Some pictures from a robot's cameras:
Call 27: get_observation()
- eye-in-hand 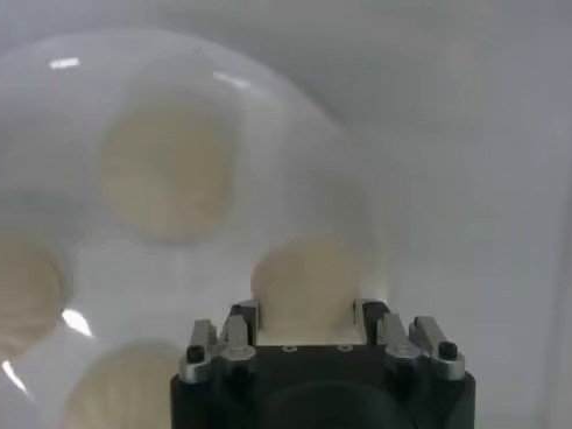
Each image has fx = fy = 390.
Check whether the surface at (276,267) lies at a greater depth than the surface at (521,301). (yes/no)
No
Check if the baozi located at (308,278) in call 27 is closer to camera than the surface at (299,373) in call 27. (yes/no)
No
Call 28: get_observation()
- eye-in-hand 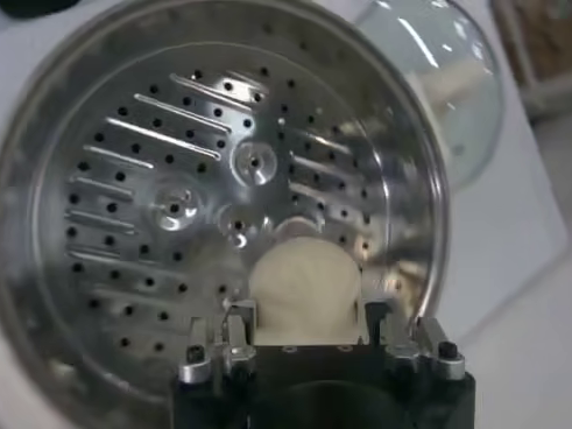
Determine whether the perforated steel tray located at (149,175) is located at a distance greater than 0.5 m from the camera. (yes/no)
No
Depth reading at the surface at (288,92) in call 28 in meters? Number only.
0.328
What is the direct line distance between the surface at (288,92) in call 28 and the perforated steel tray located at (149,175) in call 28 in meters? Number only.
0.134
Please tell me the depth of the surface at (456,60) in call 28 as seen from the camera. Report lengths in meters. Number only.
0.586
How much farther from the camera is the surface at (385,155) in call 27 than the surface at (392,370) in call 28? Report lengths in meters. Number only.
0.149
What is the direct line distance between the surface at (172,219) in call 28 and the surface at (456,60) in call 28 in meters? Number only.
0.513
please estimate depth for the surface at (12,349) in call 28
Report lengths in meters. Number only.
0.207
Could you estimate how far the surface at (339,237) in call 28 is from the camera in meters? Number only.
0.348
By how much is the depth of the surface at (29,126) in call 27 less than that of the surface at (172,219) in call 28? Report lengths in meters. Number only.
0.064
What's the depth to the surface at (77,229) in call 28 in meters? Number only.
0.271
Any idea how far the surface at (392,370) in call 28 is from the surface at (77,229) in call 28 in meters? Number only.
0.231
